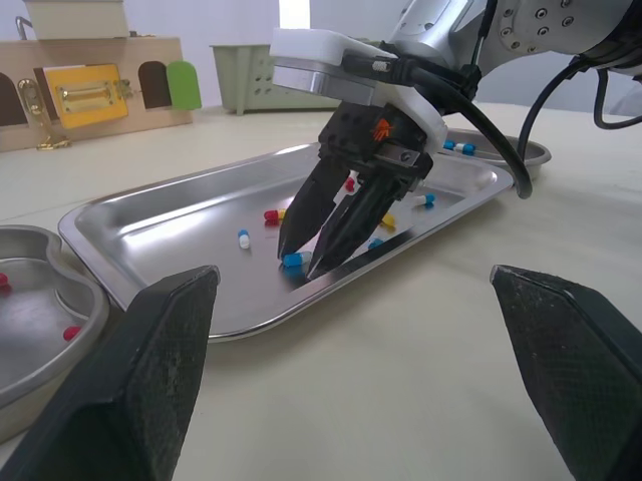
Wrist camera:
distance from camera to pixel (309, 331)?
Maybe 18.3 cm.
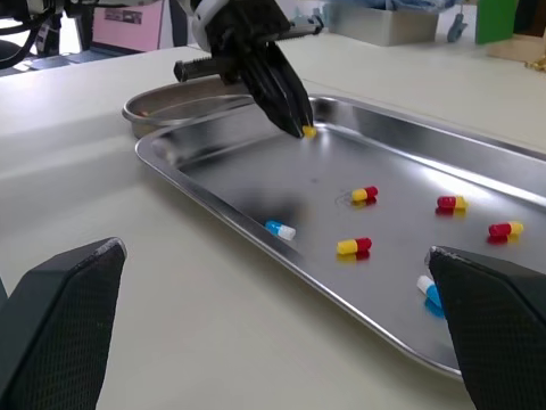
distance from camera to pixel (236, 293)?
Maybe 22.2 cm.
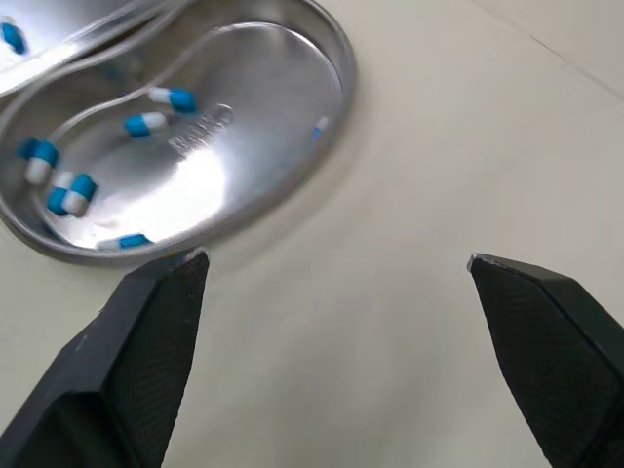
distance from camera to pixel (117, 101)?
Maybe 19.8 cm.
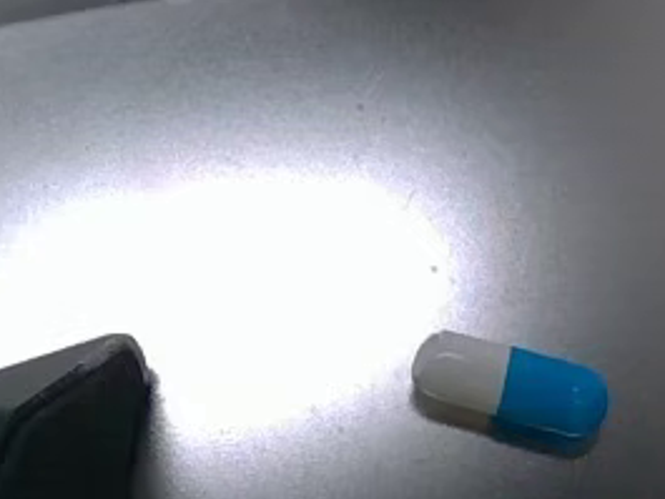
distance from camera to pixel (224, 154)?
Maybe 11.6 cm.
